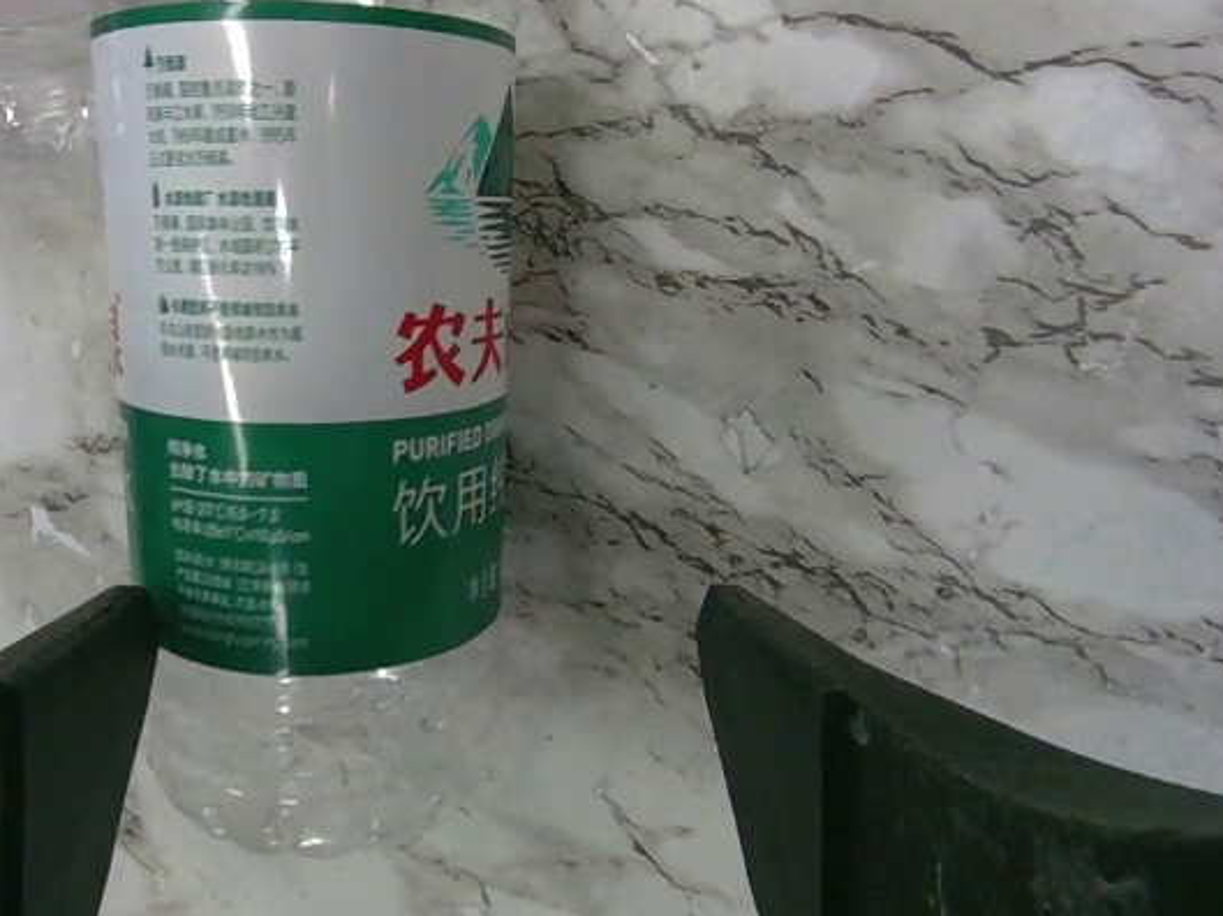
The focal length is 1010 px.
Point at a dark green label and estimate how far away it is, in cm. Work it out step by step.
Position in the image: (313, 530)
Edge pixels: (135, 543), (500, 536)
Apparent size = √((500 − 135)² + (543 − 536)²) = 365 px
Actual size ≈ 5.5 cm
Depth = focal length × actual size / apparent size = 1010 × 5.5 / 365 = 15.2 cm
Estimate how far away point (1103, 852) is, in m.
0.056
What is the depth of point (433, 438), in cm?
14.2
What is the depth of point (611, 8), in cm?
16.9
